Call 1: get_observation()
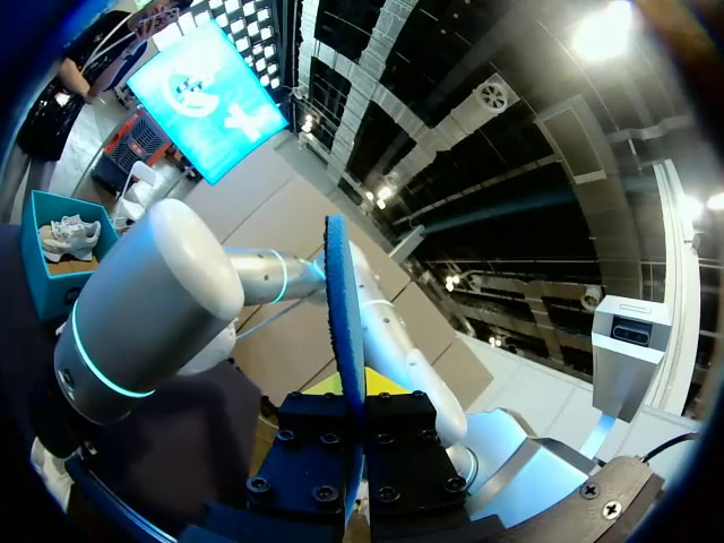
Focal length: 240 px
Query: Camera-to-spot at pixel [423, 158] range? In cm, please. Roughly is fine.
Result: Roughly 477 cm.
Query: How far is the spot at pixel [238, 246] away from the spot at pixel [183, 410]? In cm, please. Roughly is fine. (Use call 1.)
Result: Roughly 186 cm.
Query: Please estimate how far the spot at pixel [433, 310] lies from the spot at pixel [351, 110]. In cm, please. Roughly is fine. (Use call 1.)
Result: Roughly 550 cm.
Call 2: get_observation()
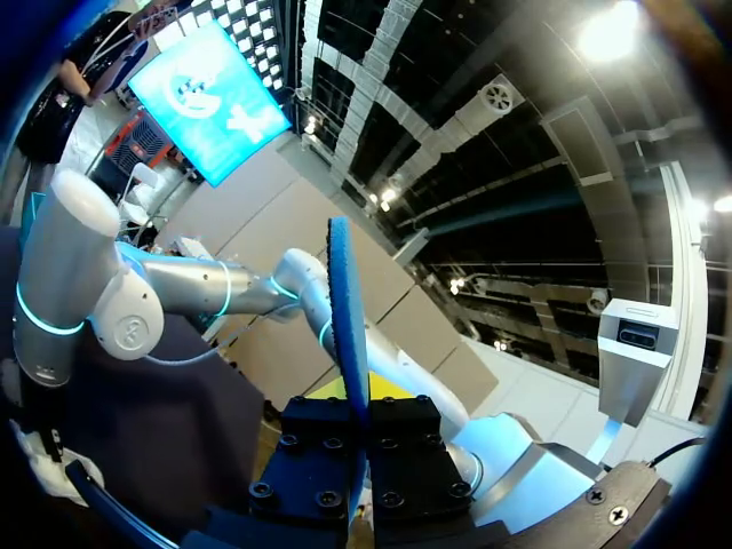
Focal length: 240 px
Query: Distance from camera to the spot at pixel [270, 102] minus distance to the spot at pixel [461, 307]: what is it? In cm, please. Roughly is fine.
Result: Roughly -686 cm.
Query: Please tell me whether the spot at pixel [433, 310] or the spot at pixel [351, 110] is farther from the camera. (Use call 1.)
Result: The spot at pixel [351, 110].
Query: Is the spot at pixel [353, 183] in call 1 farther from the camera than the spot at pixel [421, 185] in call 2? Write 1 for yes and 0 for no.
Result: 1
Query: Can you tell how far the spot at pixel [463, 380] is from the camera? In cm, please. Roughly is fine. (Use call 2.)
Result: Roughly 220 cm.
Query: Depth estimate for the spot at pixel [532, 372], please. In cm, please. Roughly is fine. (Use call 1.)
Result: Roughly 193 cm.
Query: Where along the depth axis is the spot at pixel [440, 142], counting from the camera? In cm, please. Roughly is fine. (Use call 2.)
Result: Roughly 414 cm.
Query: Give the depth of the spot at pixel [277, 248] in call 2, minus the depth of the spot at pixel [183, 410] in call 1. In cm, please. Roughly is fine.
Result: 166 cm.
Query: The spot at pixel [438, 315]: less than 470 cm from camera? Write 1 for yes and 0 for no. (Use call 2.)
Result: 1
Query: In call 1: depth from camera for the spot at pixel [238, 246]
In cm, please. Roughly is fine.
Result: Roughly 205 cm.
